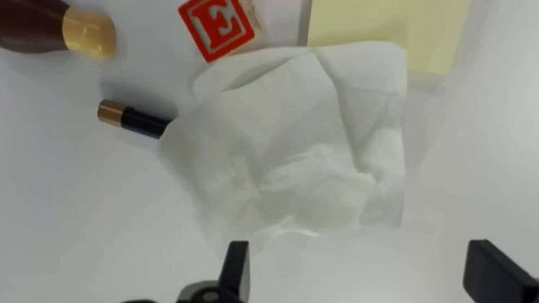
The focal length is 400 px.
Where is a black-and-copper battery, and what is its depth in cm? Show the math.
Pixel: (133, 119)
Opposite edges: (98, 108), (164, 130)
Size in the image = sqrt((164 - 98)**2 + (130 - 108)**2) = 70 px
Real size ~ 4.2 cm
Depth = focal length * real size / size in the image = 400 * 4.2 / 70 = 24.0 cm
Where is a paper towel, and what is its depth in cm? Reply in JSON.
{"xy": [304, 143], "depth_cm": 24.2}
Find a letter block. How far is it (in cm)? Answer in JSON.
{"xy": [218, 25], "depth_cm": 20.1}
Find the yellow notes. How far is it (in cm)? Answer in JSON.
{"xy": [388, 33], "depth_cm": 21.3}
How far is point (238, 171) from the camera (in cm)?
25.1
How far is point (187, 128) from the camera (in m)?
0.254
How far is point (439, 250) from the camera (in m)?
0.275
